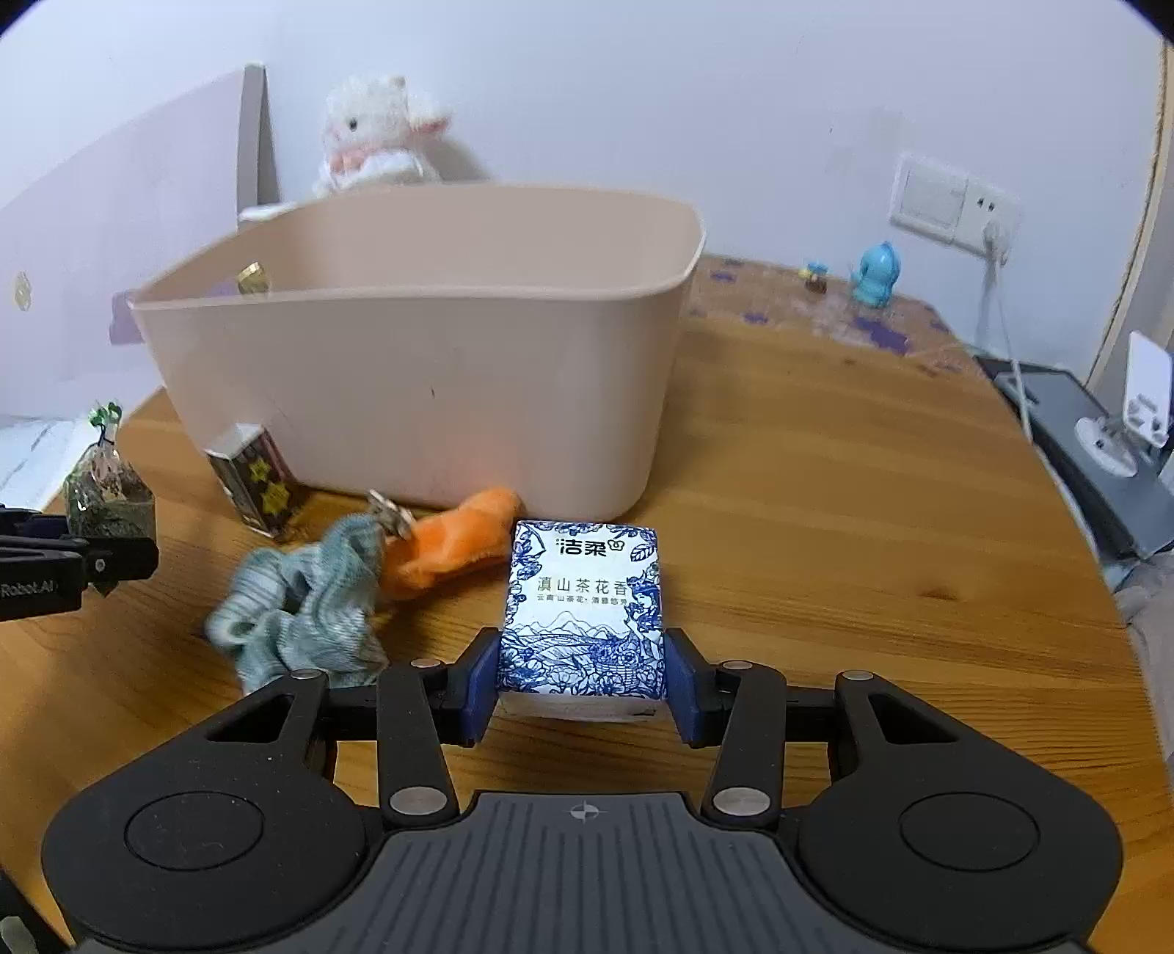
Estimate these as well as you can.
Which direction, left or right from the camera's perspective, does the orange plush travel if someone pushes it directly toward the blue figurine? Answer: Right
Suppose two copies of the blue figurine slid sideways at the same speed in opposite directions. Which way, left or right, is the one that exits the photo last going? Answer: Left
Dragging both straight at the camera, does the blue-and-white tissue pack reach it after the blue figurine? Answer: No
